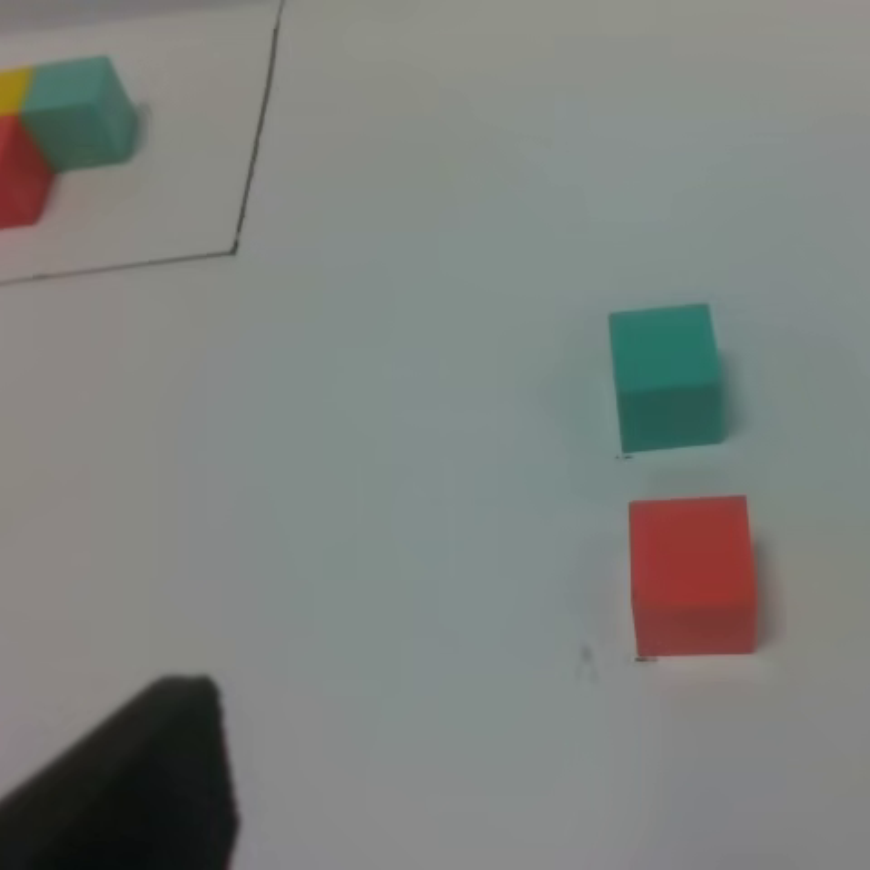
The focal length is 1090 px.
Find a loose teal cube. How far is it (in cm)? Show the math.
Position in the image: (664, 376)
Endpoints: (662, 309), (676, 447)
Apparent size = √((676 − 662)² + (447 − 309)²) = 139 px
Physical size ≈ 5.3 cm
Distance from the camera = focal length × physical size ÷ apparent size = 1090 × 5.3 ÷ 139 = 41.6 cm
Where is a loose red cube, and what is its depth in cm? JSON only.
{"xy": [695, 573], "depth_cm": 34.2}
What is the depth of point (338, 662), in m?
0.378
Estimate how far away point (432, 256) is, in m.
0.504
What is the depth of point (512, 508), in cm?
41.0
